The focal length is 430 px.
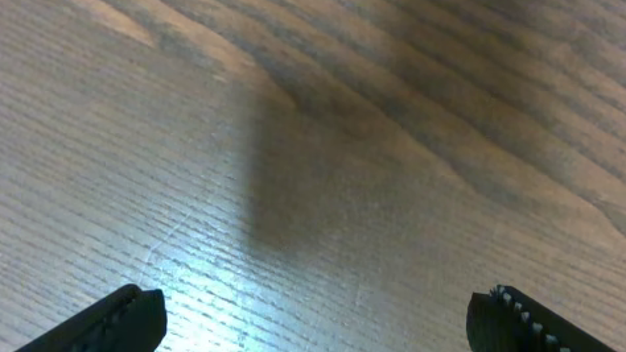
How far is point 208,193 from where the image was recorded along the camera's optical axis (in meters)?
0.167

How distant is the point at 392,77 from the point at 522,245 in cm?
8.5

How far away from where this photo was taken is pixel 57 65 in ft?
0.540

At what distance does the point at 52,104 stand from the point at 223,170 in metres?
0.071

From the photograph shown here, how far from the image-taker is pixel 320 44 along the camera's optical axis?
166 mm

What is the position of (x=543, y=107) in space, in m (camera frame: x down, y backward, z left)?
(-0.028, -0.168, -0.092)

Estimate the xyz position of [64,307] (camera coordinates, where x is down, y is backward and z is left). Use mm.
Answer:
(51, -167, 96)

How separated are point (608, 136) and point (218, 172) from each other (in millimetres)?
156

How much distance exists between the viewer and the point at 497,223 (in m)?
0.169

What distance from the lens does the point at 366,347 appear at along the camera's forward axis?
0.558 feet

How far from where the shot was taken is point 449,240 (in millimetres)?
169

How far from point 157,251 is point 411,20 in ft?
0.440

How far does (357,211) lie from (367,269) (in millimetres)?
23

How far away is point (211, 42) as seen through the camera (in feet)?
0.543

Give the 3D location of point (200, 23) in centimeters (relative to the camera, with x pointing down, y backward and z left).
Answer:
(-6.0, -16.5, 4.4)

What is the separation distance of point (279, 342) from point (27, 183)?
11.5 centimetres

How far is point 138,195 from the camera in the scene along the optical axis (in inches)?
6.56

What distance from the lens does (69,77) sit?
16.5cm
